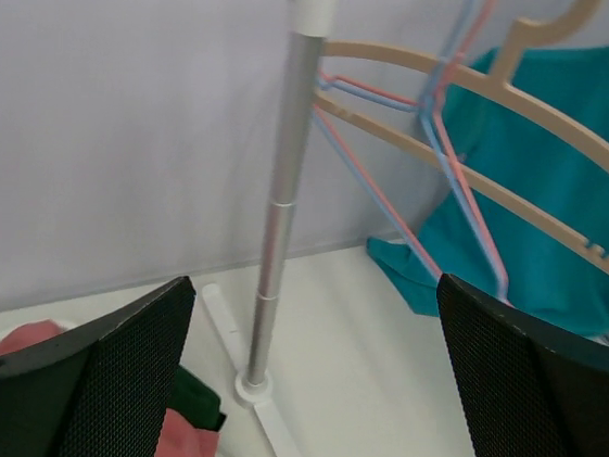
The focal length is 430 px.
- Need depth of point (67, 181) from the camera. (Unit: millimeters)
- 531 mm.
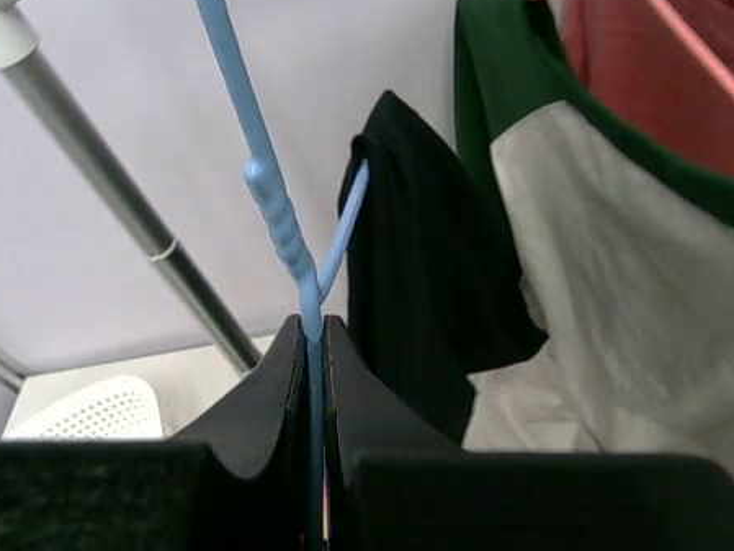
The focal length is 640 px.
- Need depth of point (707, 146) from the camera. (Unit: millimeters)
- 441 mm.
